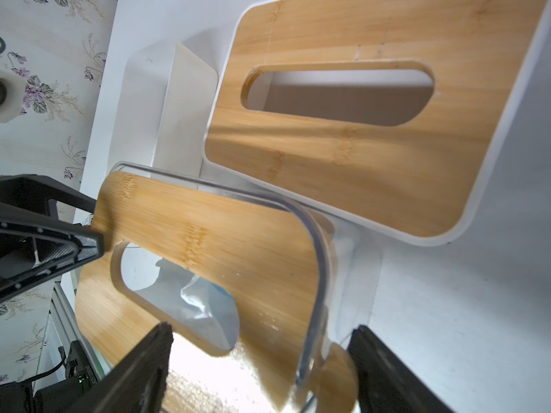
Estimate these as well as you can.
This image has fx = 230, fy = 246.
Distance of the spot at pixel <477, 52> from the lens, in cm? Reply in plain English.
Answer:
In this image, the depth of the spot at pixel <477, 52> is roughly 10.1 centimeters.
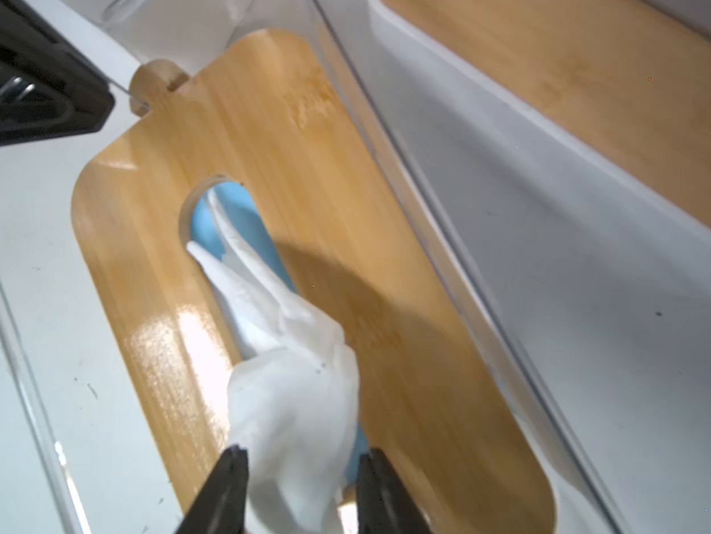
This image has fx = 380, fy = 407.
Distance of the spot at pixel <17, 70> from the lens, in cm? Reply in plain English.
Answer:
In this image, the depth of the spot at pixel <17, 70> is roughly 8.5 centimeters.
